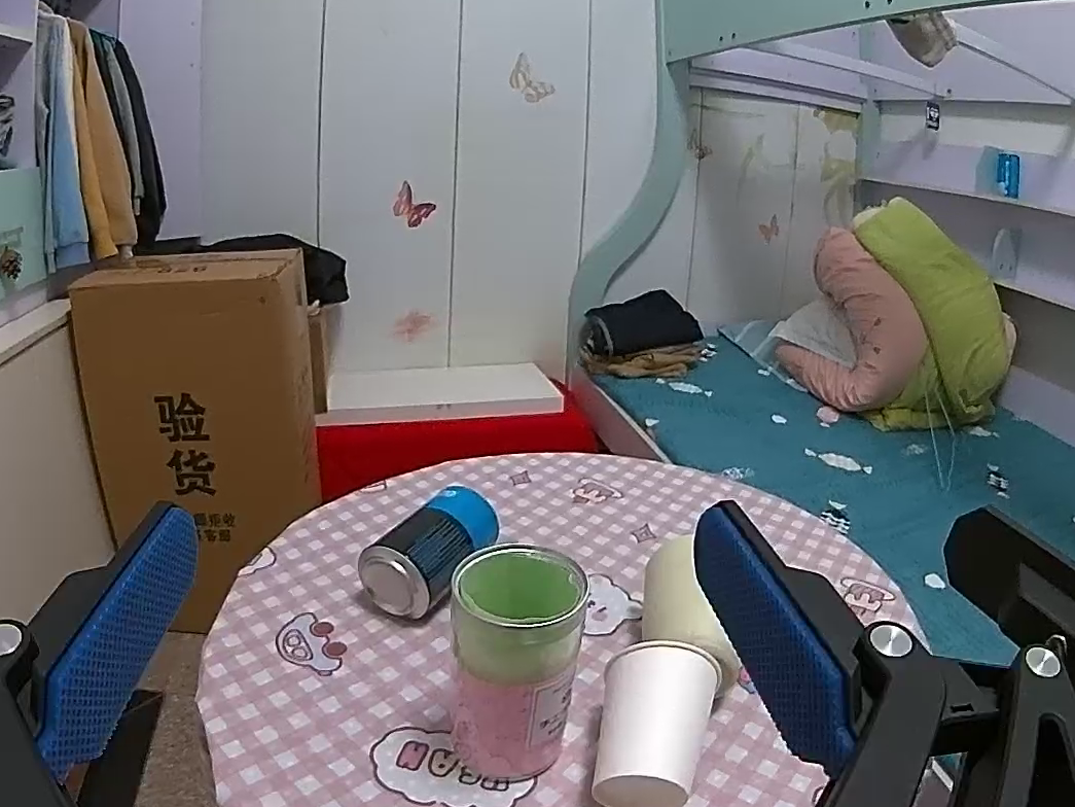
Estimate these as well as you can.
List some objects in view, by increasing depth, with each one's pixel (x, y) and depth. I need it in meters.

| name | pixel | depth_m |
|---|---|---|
| blue black can | [408, 571] | 0.414 |
| cardboard box | [195, 373] | 1.096 |
| green pillow | [965, 363] | 1.186 |
| brown jacket | [105, 180] | 1.199 |
| pink pillow | [890, 338] | 1.295 |
| folded dark clothing | [325, 270] | 1.609 |
| folded dark clothing | [654, 319] | 1.710 |

